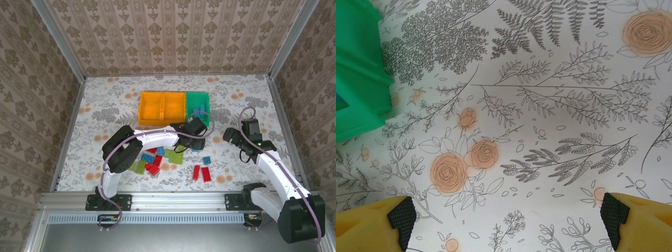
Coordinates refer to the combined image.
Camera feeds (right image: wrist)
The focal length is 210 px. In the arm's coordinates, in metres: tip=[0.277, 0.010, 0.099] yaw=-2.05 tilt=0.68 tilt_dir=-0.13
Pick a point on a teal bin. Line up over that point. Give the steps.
Teal bin: at (357, 73)
Where the gripper would land: (534, 185)
Error right in the picture ≈ -0.150 m
Error up in the picture ≈ 0.101 m
Picture right, in the arm's axes = (cos(yaw), sin(yaw)) = (cos(-2.05), sin(-2.05)) = (-0.461, -0.887)
Picture up, in the arm's axes = (-sin(yaw), cos(yaw)) = (0.887, -0.461)
Move = error right × picture right + error up × picture up = -0.150 × (-0.461, -0.887) + 0.101 × (0.887, -0.461) = (0.159, 0.086) m
Target = tip + move = (0.277, 0.010) + (0.159, 0.086) = (0.436, 0.096) m
Distance to move = √(0.159² + 0.086²) = 0.181 m
Lined up before moving (within 0.02 m)? 0.181 ≥ 0.02, so no
